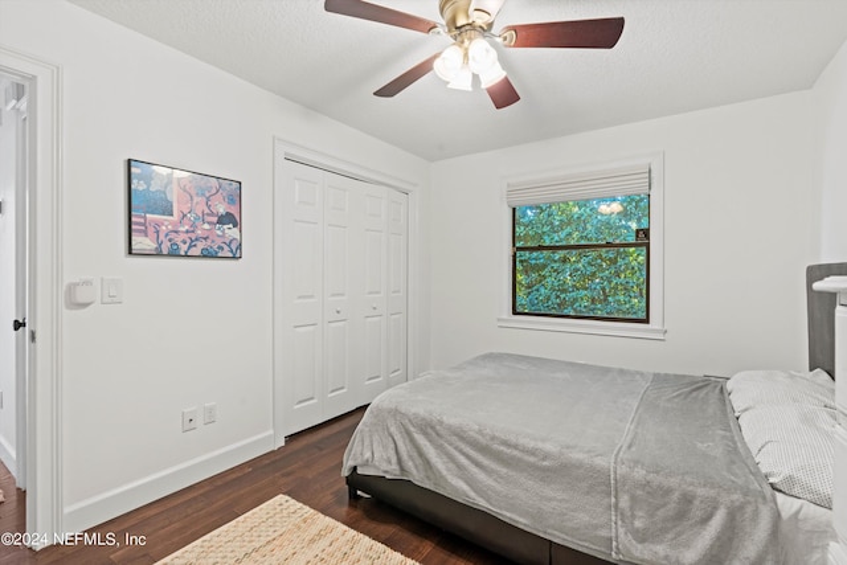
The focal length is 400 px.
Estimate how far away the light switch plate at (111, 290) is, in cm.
197.9
